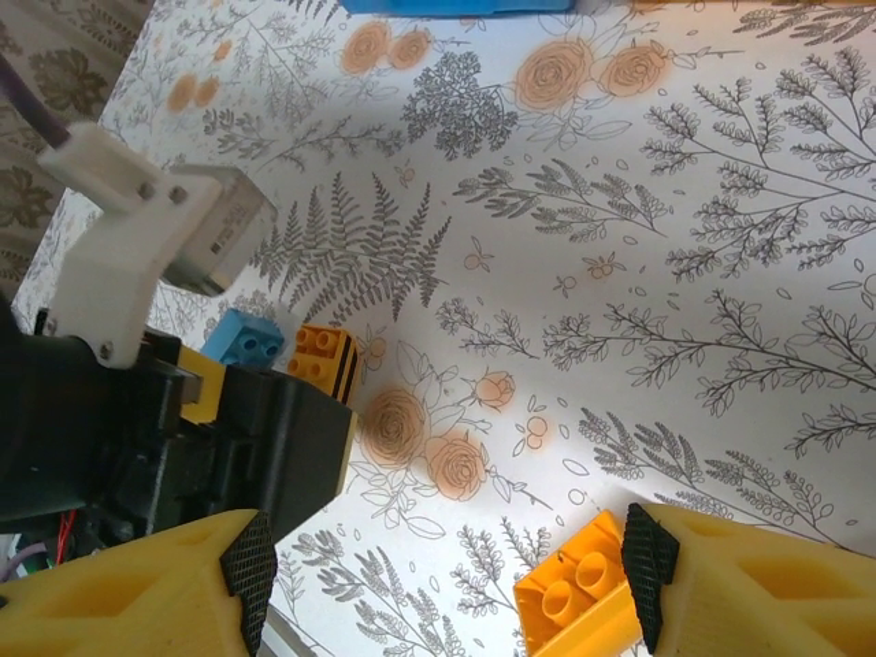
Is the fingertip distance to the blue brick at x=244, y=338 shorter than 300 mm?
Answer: yes
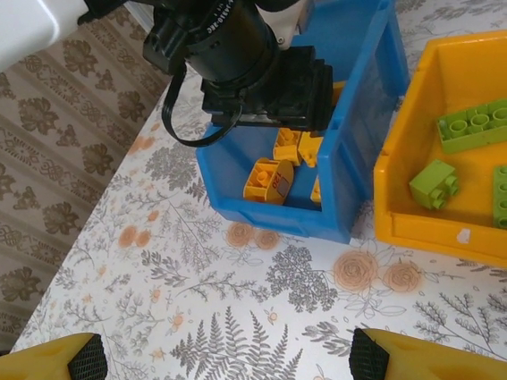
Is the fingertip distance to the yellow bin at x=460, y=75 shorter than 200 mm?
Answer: no
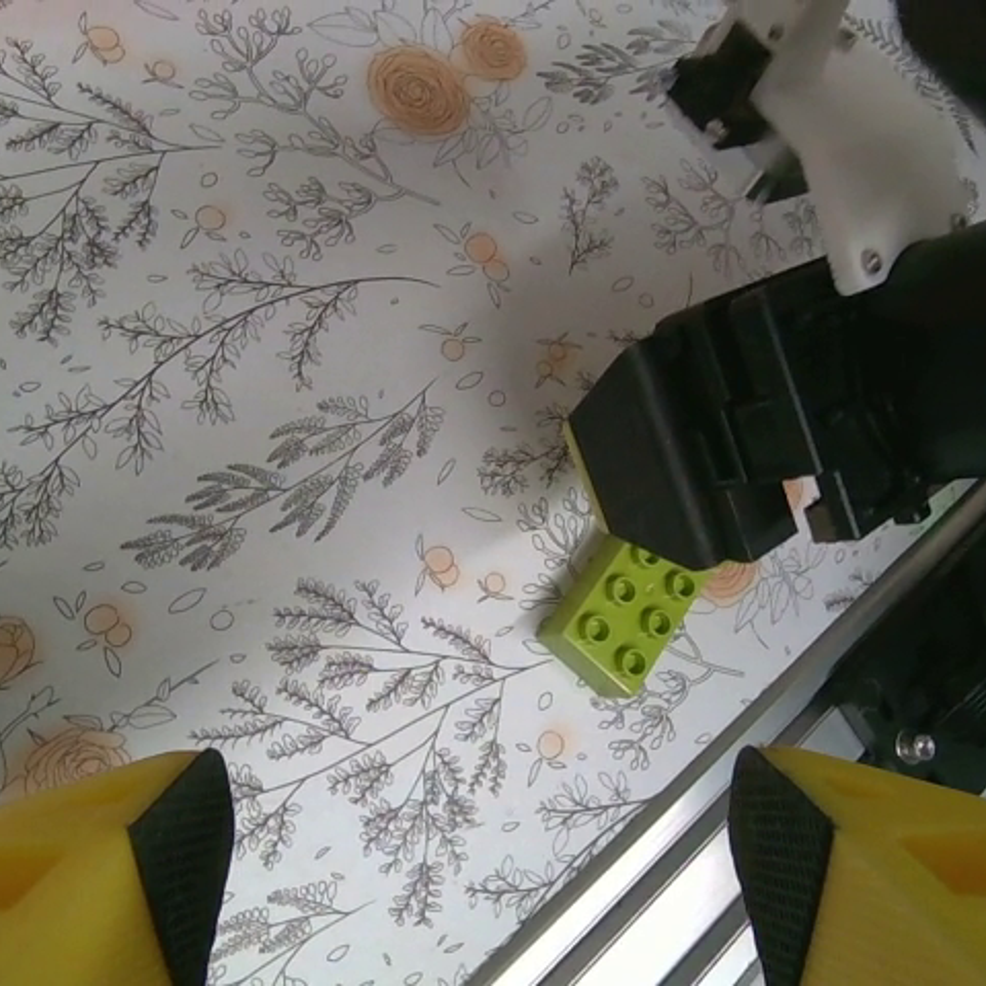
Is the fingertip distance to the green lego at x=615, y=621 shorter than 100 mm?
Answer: no
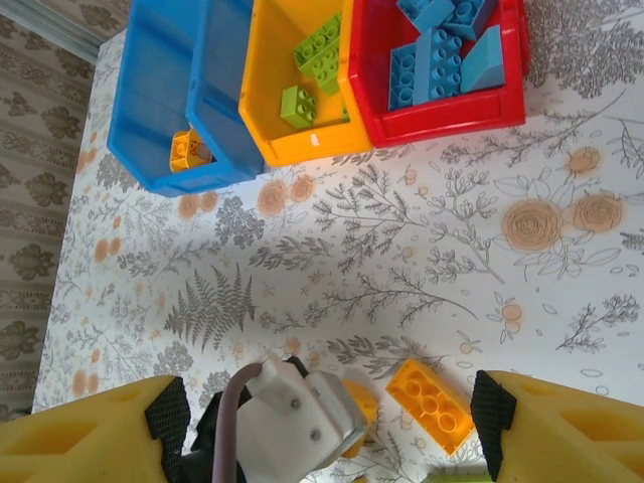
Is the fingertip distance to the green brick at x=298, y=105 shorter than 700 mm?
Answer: yes
